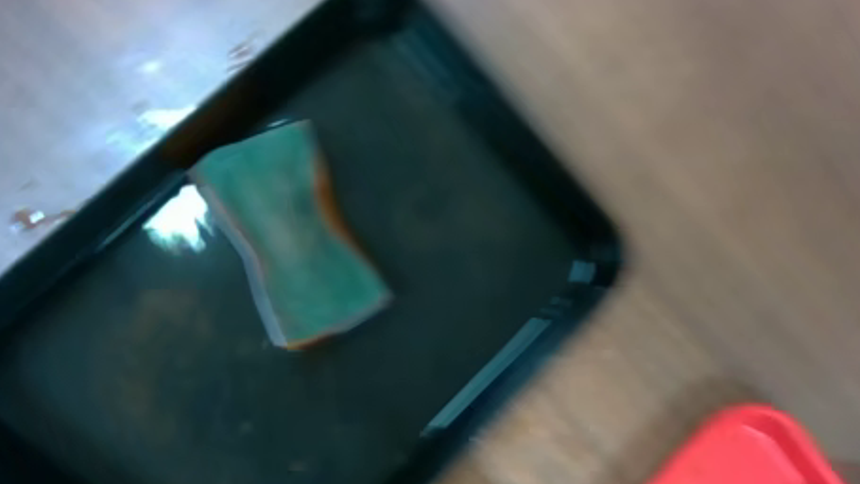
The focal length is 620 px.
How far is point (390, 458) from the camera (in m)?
0.313
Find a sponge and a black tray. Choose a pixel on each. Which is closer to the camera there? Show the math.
Sponge: at (290, 233), depth ≈ 27.1 cm
Black tray: at (488, 195), depth ≈ 32.3 cm
Compare the depths: 27.1 < 32.3
Closer to the camera: sponge
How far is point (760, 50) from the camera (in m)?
0.373
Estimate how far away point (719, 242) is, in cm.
36.8
